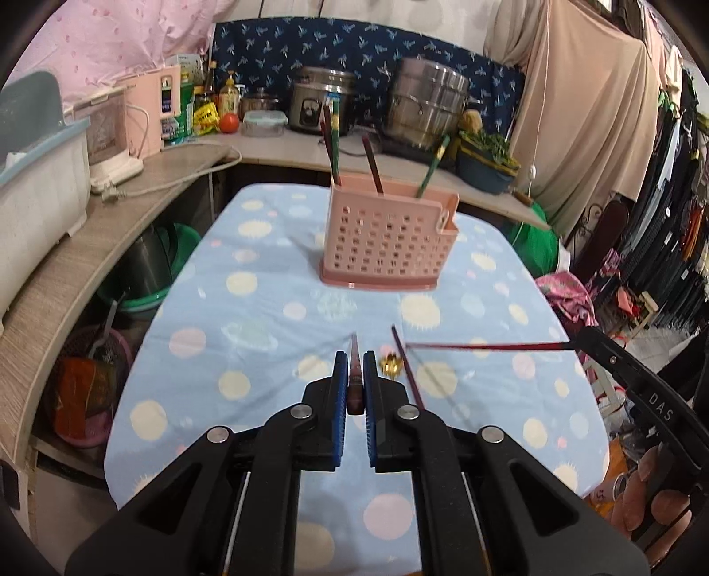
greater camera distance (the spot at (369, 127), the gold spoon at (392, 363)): The spot at (369, 127).
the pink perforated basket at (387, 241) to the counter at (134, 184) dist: 519 millimetres.
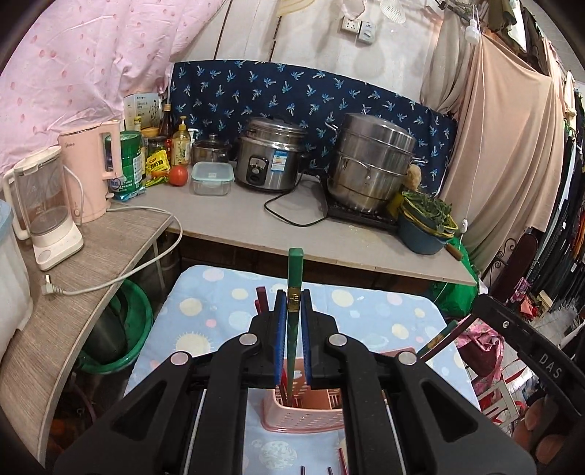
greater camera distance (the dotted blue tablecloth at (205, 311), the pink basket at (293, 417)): The dotted blue tablecloth.
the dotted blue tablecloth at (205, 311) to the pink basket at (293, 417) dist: 278 millimetres.
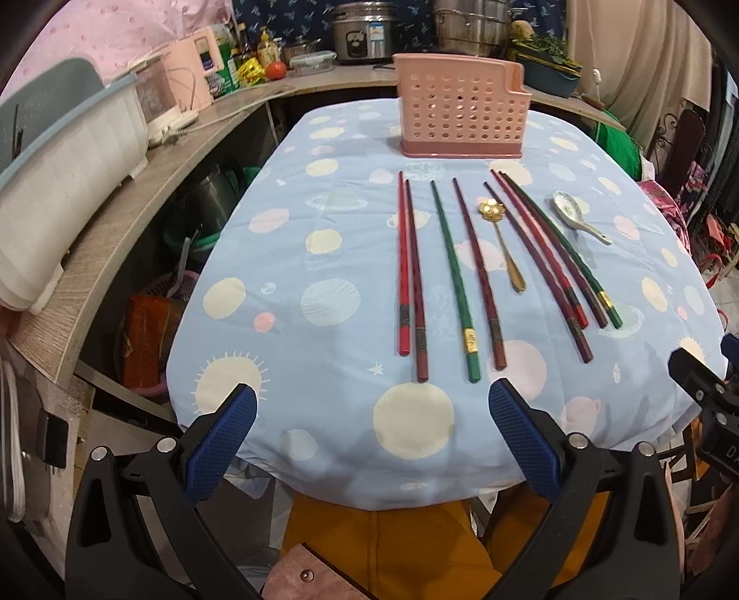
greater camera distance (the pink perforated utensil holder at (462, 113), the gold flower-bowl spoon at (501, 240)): The pink perforated utensil holder.
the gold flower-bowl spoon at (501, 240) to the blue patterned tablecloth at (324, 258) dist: 172 millimetres.
